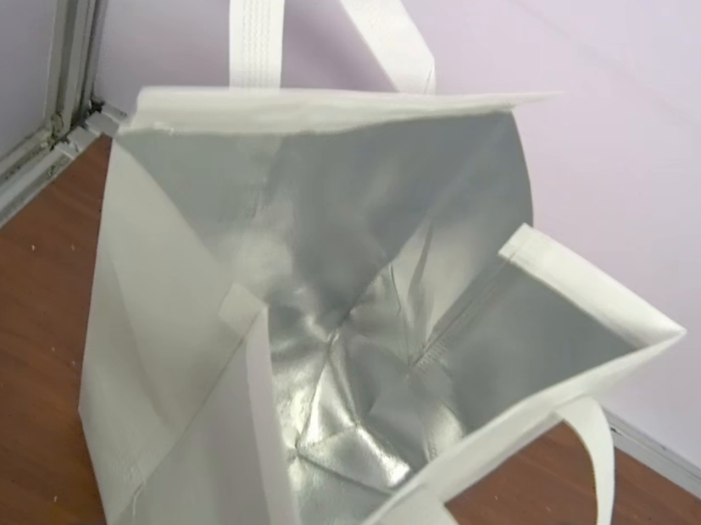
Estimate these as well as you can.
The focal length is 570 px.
Input: Estimate, in the real 3D scene, the distance from the spot at pixel <161, 24> to the spot at pixel <620, 473>. Round it. Tell me briefly.
Output: About 62 cm, straight-line.
Input: What's the distance from my viewpoint to the spot at pixel <498, 68>? Round it. Answer in a sentence.
Output: The spot at pixel <498, 68> sits about 46 cm away.
Input: please estimate depth for the spot at pixel <27, 306>
Round it. Answer in a sentence.
Output: It's 42 cm away.
